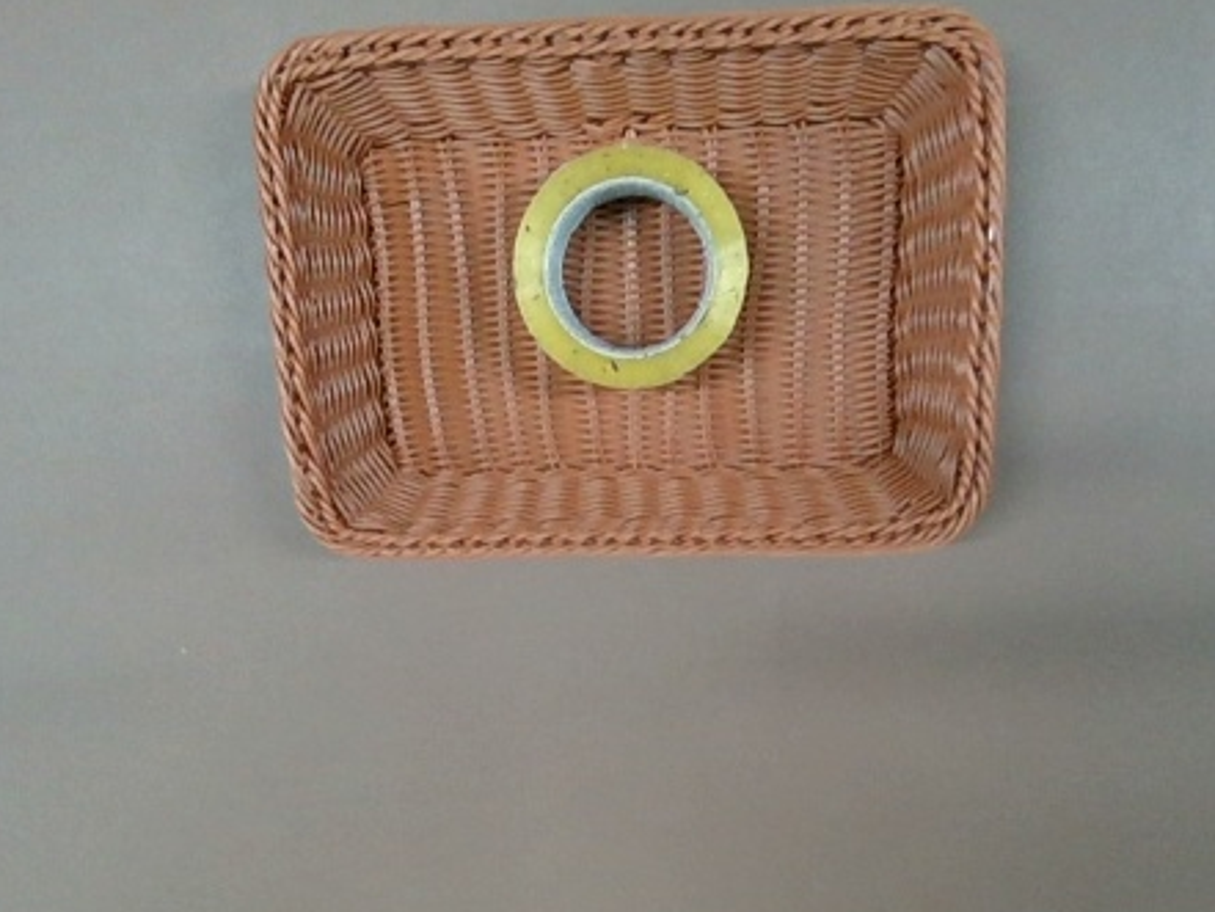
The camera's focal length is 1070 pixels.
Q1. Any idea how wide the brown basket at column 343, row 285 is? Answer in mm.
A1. Around 245 millimetres.

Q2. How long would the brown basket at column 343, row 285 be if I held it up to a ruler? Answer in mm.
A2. Around 346 millimetres.

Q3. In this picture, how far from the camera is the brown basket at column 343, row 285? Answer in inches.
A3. Around 21.6 inches.

